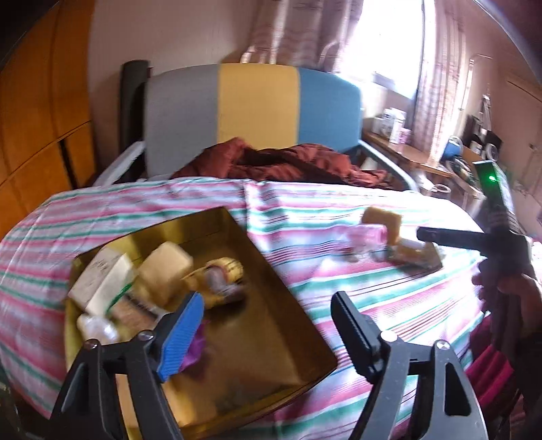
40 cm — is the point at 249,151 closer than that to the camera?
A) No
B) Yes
A)
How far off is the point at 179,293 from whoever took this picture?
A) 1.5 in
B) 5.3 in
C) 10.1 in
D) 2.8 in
C)
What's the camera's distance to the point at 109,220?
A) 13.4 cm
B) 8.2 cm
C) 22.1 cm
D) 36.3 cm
D)
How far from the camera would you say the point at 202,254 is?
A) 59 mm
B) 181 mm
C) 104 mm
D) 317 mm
D)
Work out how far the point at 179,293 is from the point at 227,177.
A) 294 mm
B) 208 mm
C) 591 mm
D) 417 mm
D)
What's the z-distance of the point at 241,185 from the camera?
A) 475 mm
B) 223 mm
A)
